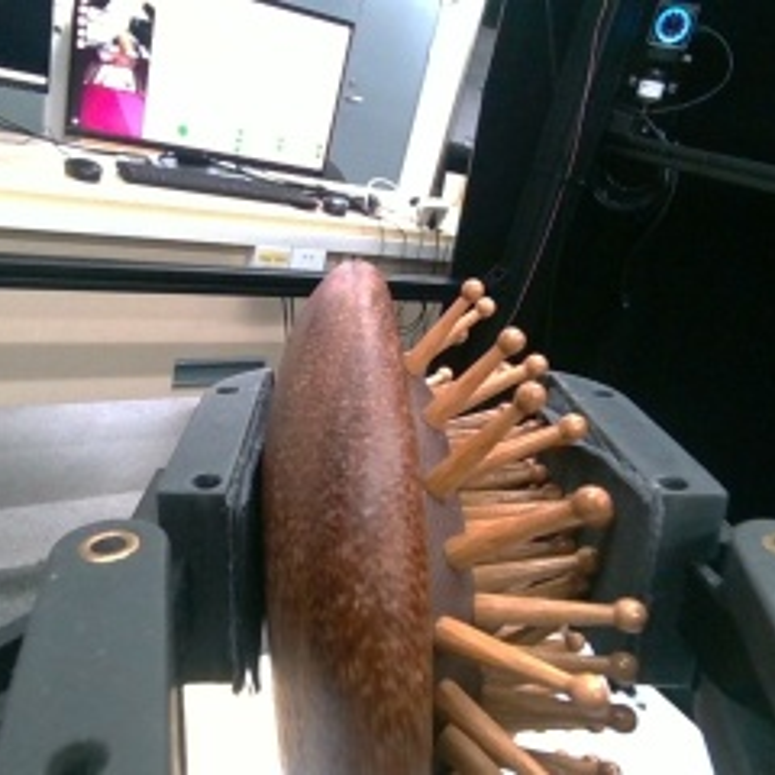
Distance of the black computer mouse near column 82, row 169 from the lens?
1.319 m
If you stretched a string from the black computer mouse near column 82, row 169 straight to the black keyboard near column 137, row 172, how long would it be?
0.128 m
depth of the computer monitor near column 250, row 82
1.605 m
